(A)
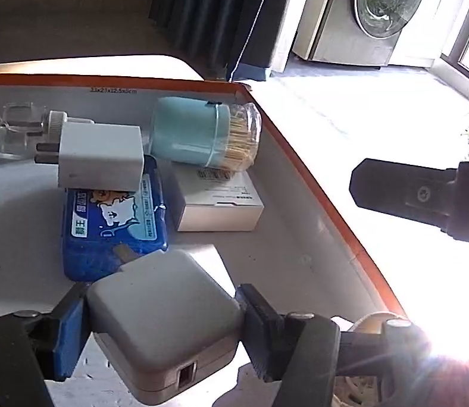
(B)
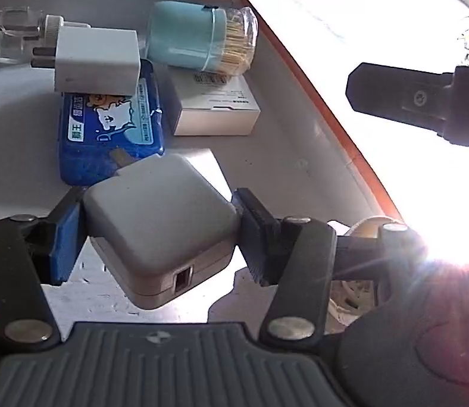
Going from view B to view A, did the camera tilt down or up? Up.
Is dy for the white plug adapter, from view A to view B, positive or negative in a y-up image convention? Positive.
